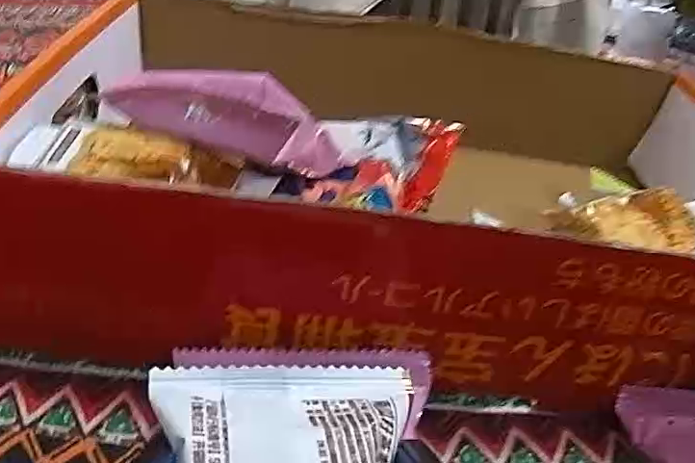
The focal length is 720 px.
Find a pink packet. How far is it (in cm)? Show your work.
Pixel: (236, 113)
Opposite edges: (215, 149), (240, 71)
Size in the image = sqrt((240 - 215)^2 + (149 - 71)^2) = 82 px
Physical size: about 2.7 cm
Distance from the camera = focal length * physical size / size in the image = 720 * 2.7 / 82 = 23.7 cm
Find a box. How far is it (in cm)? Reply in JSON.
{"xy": [123, 273], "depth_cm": 20.8}
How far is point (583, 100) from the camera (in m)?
0.396
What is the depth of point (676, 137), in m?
0.373
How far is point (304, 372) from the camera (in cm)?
16.2
